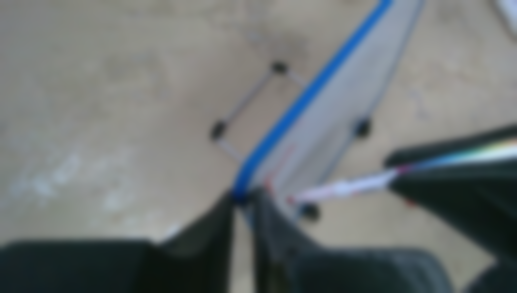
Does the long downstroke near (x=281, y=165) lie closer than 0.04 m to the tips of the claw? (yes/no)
Yes.
